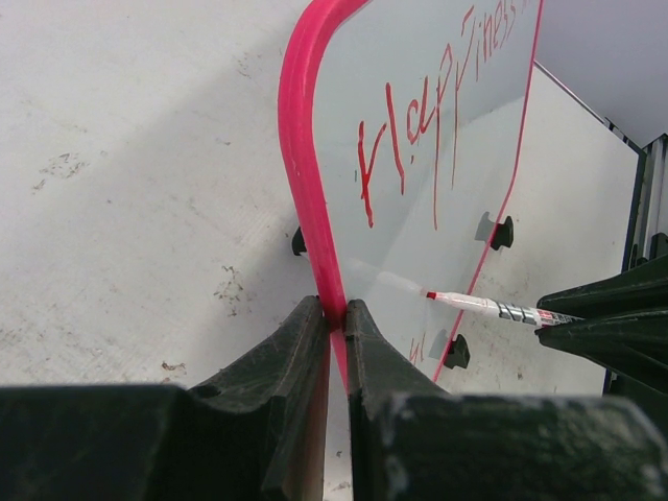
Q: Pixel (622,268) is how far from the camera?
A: 20.5 in.
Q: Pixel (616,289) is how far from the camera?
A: 9.3 in.
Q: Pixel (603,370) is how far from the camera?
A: 17.5 in.
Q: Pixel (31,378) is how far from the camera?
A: 10.3 in.
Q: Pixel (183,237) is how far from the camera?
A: 12.9 in.
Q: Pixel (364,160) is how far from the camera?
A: 5.2 in.
